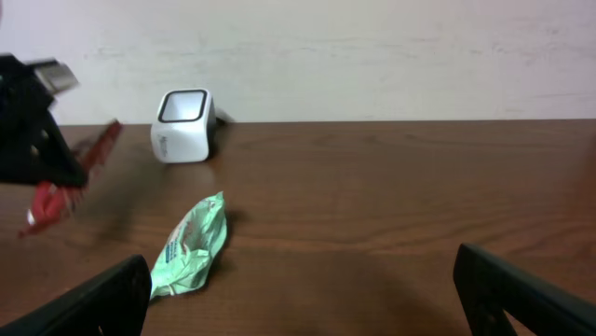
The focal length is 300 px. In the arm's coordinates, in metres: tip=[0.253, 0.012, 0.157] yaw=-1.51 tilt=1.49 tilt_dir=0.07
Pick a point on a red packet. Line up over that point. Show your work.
Red packet: at (57, 200)
Going straight down, the gripper lands: below the image
Gap right in the image ≈ -0.231 m
Gap up in the image ≈ 0.163 m
Image right, in the arm's axes = (cos(yaw), sin(yaw)) = (cos(-1.51), sin(-1.51)) = (0.061, -0.998)
Image up, in the arm's axes = (-sin(yaw), cos(yaw)) = (0.998, 0.061)
Move = gap right * image right + gap up * image up = -0.231 * (0.061, -0.998) + 0.163 * (0.998, 0.061) = (0.149, 0.240) m
Goal = tip + move = (0.253, 0.012) + (0.149, 0.240) = (0.402, 0.252) m
Distance to move = sqrt(0.149^2 + 0.240^2) = 0.282 m
Already lined up (within 0.02 m)? 0.282 >= 0.02, so no
